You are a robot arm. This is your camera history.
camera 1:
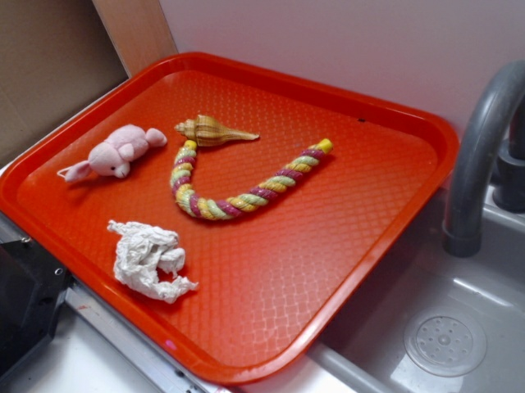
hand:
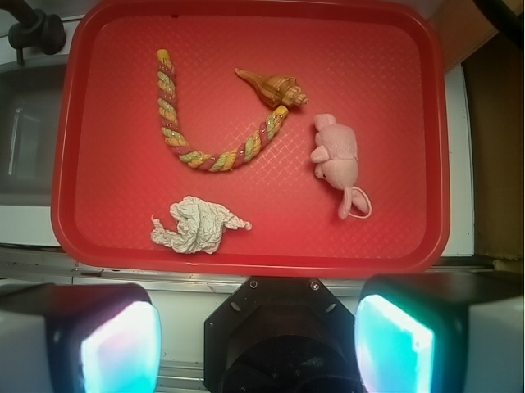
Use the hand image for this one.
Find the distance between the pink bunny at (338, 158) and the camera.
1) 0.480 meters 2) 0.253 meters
2
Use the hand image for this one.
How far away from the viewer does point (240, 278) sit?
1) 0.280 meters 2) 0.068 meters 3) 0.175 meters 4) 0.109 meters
1
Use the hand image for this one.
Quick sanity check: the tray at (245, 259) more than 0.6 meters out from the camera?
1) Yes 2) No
2
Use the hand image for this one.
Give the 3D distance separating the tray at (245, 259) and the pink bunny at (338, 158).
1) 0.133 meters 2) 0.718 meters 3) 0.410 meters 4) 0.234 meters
1
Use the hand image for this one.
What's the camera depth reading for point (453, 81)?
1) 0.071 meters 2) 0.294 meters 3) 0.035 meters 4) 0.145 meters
2
